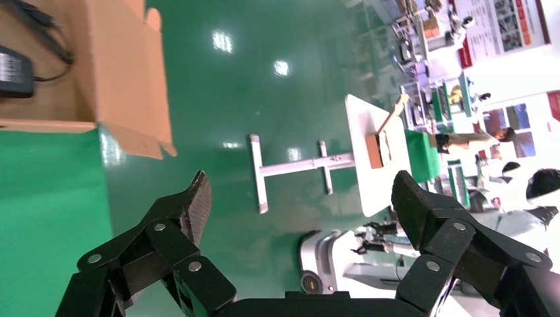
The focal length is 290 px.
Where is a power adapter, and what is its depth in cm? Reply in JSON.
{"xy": [14, 70], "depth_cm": 31.9}
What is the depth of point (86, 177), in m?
0.387
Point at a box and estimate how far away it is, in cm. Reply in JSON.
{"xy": [119, 72], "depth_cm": 42.3}
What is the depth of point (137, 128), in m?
0.455
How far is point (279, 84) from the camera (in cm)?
215.9
